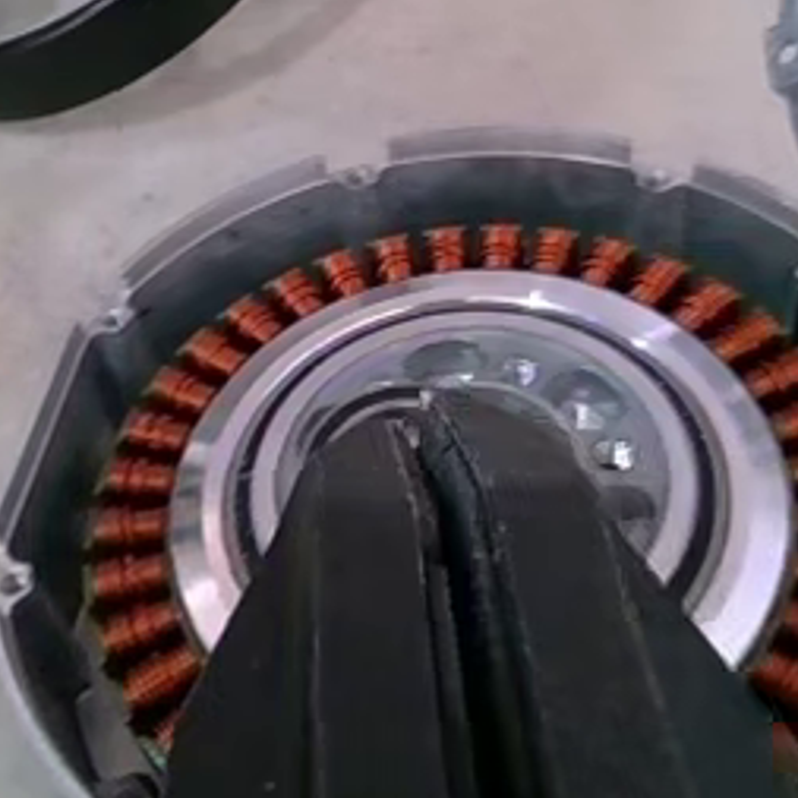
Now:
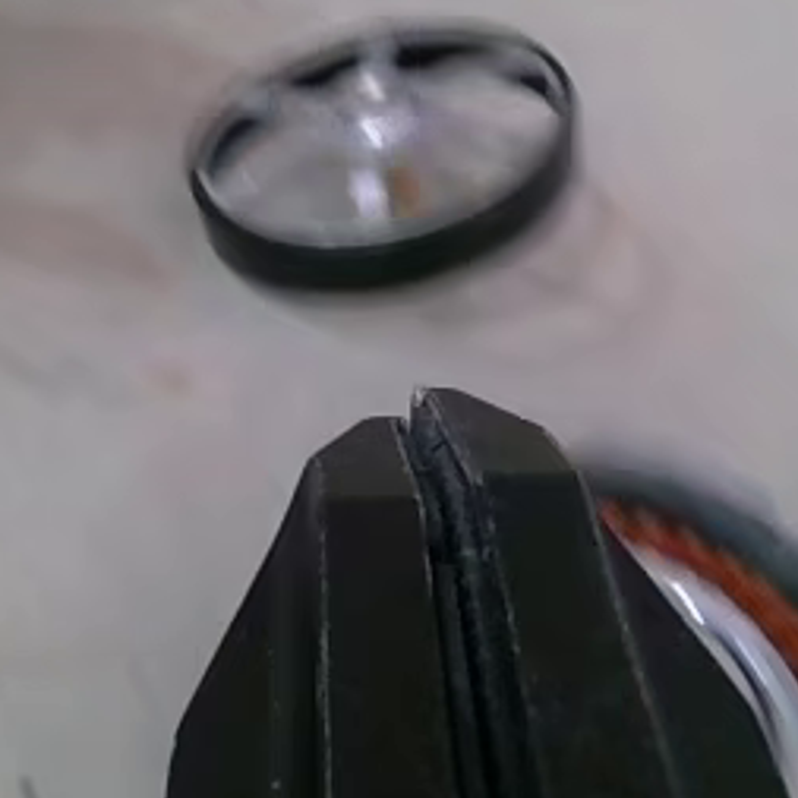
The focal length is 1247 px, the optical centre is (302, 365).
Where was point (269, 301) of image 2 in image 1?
[2, 135]
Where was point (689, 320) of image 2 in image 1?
out of view
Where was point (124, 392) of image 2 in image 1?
out of view
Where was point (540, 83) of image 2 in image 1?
out of view
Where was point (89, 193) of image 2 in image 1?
out of view
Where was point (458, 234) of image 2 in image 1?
out of view
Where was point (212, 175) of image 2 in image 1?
out of view
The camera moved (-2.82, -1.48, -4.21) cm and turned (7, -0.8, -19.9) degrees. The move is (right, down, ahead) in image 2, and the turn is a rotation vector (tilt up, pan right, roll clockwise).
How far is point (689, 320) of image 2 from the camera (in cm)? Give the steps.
In image 1: out of view, so can't triangulate
Depth ~ 26.3 cm
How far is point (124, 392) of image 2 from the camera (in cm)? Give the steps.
In image 1: out of view, so can't triangulate
Depth ~ 23.8 cm
